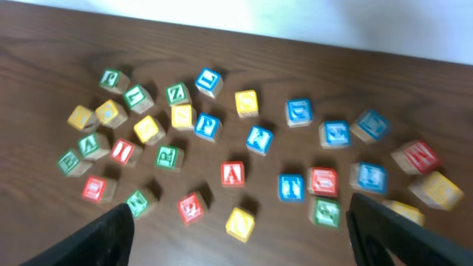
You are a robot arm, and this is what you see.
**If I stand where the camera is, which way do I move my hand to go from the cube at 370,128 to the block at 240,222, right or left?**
Left.

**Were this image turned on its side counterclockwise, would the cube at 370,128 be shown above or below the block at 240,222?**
Above.

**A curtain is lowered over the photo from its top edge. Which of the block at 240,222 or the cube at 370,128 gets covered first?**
The cube.

